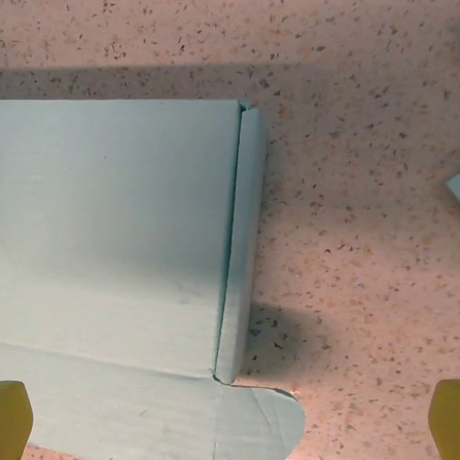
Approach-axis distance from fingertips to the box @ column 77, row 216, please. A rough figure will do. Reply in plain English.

For the fingertips to be even with the box @ column 77, row 216, the arm must advance 8 cm.

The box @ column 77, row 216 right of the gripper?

No

